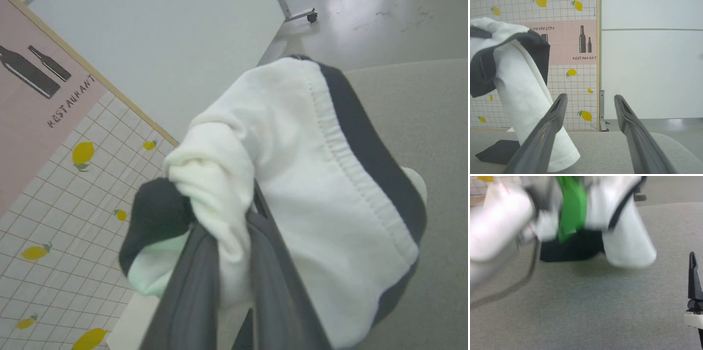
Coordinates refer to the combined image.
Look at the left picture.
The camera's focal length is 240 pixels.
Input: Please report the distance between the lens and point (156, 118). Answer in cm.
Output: The camera is 98.3 centimeters from point (156, 118).
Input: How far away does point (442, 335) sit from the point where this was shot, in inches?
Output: That's 10.2 inches.
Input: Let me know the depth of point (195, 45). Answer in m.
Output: It's roughly 1.062 meters from the lens.
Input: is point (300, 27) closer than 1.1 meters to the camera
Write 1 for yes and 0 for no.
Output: 0
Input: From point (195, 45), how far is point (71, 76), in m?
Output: About 0.626 meters apart.
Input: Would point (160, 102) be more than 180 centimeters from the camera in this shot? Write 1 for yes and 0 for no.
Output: 0
